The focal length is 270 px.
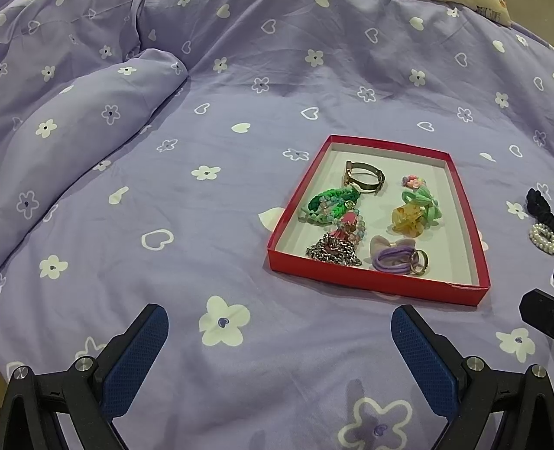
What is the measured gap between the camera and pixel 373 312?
20.6 cm

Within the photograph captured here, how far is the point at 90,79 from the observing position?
0.417m

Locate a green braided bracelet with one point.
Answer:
[330,203]

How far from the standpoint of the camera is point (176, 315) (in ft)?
0.650

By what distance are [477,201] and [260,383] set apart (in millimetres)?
370

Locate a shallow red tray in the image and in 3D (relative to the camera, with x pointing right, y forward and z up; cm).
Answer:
(471, 223), at (22.2, 24.8, 0.3)

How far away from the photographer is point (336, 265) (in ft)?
0.719

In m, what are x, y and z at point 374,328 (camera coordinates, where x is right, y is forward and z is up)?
(0.077, 0.189, -0.081)

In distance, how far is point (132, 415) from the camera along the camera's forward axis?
13.7 cm

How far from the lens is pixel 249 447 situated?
4.81 inches

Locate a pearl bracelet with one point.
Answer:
[548,241]

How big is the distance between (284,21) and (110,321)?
646 millimetres

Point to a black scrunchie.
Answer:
(542, 208)

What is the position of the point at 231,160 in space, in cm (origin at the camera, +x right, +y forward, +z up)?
(-7.1, 41.2, 10.3)

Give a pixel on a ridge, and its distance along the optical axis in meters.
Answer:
(89, 118), 0.388 meters

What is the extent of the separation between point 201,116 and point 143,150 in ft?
0.500

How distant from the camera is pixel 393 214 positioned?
279 mm

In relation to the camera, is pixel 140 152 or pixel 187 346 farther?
pixel 140 152

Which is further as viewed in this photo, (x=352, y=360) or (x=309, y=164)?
(x=309, y=164)

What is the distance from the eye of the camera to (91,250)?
266 mm

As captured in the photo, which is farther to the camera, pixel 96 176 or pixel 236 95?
pixel 236 95

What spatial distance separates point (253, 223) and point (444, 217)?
0.238m
